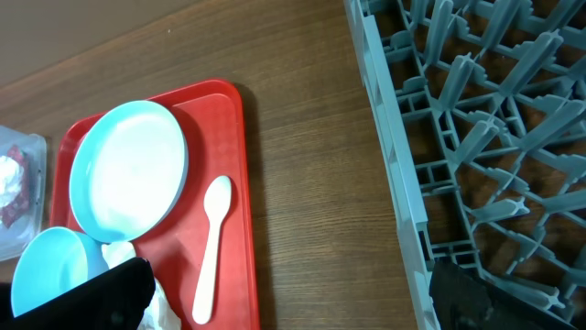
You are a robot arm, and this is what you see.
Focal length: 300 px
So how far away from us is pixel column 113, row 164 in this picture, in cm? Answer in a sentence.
Pixel column 113, row 164 appears at a camera distance of 40.3 cm.
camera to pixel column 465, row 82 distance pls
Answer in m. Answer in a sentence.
Looking through the camera, pixel column 465, row 82 is about 0.225 m away.
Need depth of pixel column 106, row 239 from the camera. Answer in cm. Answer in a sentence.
Pixel column 106, row 239 has a depth from the camera of 36.3 cm.
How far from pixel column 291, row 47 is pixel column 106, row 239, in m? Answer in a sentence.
In the real scene, pixel column 106, row 239 and pixel column 291, row 47 are separated by 0.328 m, point to point.
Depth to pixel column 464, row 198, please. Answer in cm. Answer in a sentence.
The camera is separated from pixel column 464, row 198 by 26.3 cm.
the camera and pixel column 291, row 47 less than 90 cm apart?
Yep.
